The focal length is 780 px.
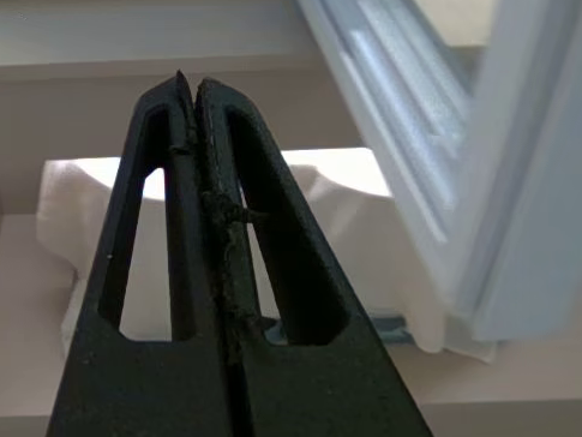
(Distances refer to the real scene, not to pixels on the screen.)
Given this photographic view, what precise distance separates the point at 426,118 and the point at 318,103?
20.8cm

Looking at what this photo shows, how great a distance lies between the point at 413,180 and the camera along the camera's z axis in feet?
1.38

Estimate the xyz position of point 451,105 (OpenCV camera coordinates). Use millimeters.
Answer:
(82, -61, 433)

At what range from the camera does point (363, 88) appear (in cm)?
48.0

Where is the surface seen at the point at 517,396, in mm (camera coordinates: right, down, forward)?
(253, 204, 999)

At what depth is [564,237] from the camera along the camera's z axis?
348mm

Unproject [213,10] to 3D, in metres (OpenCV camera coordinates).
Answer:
(-0.064, -0.169, 0.624)

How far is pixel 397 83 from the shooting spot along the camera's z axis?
460mm

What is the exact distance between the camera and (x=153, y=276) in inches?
33.85

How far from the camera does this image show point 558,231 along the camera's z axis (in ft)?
1.13

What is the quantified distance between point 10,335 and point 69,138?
0.44 meters

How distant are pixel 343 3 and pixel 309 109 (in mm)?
122

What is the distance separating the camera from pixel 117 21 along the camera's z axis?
0.60 meters

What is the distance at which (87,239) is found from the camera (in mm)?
907

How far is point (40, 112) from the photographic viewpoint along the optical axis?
1.916ft
